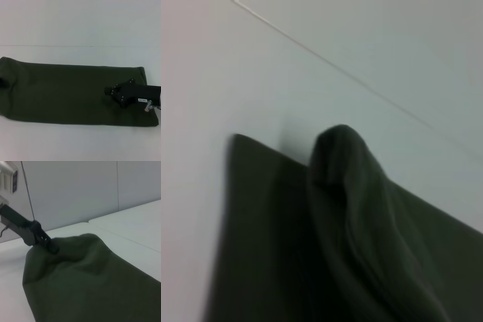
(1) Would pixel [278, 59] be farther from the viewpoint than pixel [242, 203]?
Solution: Yes
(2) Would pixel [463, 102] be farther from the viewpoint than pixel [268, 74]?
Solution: Yes
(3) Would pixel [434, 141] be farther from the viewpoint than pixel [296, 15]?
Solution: Yes
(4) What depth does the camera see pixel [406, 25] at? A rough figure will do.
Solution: Pixel [406, 25] sits about 512 mm away.
